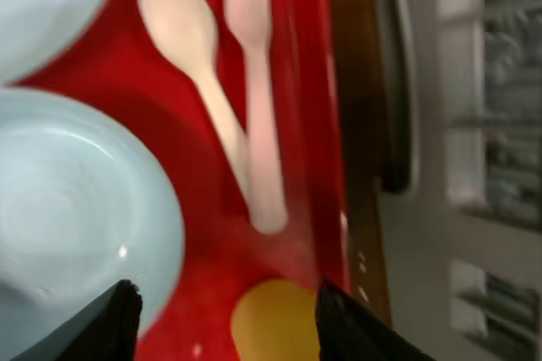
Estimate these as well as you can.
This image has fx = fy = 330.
What forward advance puts the fingertips level with the white spoon seen at 249,21?

11.7 cm

What forward advance puts the fingertips level with the red tray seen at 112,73?

9.4 cm

Left or right of the gripper: the red tray?

Left

Lateral shift needed to align the end effector with the white spoon seen at 249,21?

Right 1.2 cm

